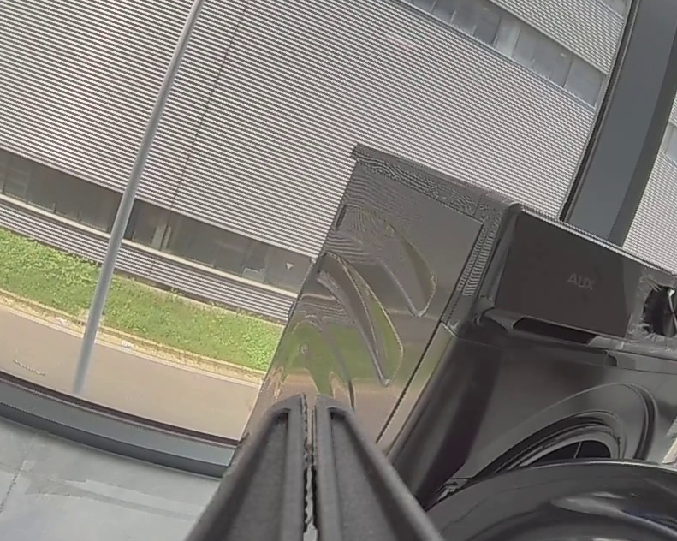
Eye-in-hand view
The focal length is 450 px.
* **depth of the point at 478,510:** 42.6 centimeters
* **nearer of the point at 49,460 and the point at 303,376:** the point at 303,376
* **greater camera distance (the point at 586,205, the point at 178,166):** the point at 586,205
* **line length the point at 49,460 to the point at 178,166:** 70.7 centimeters
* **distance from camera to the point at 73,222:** 82.3 centimeters
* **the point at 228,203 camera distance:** 88.5 centimeters
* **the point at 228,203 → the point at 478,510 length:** 69.5 centimeters
